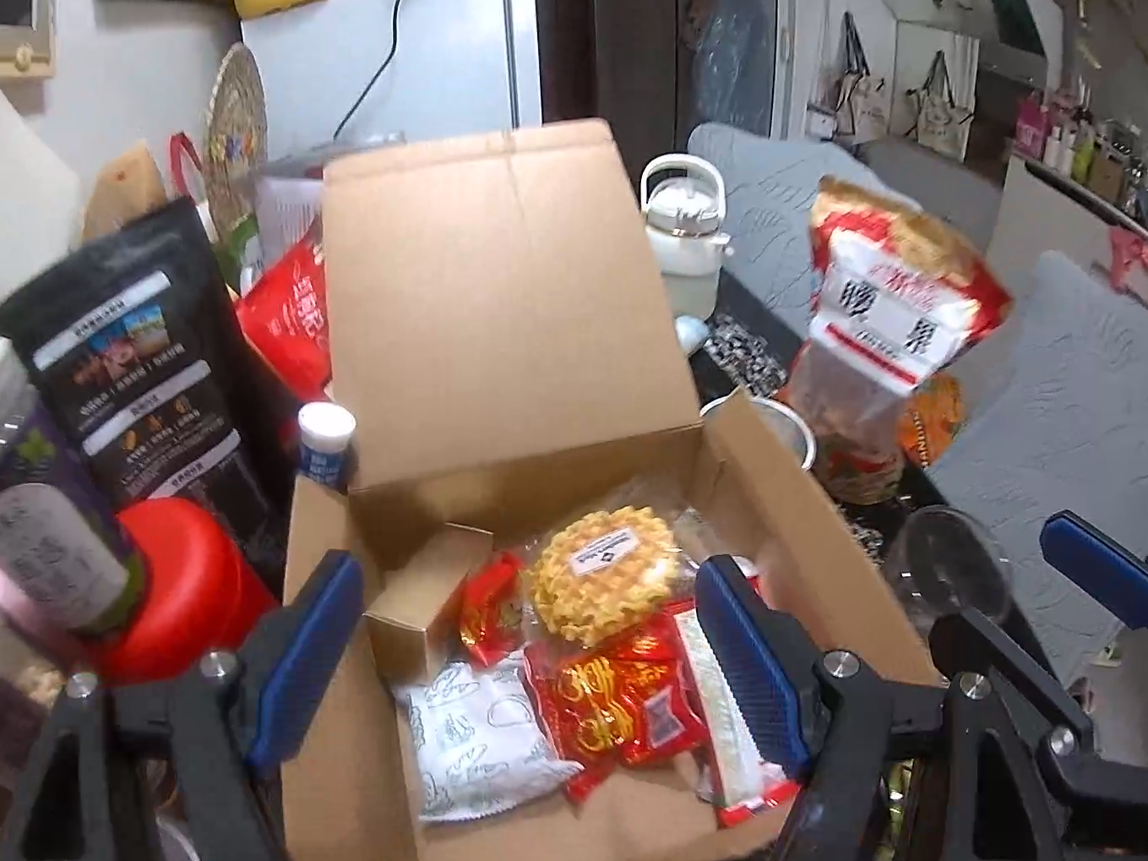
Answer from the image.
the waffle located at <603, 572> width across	9 cm
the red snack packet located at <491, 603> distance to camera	26 cm
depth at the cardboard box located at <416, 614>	25 cm
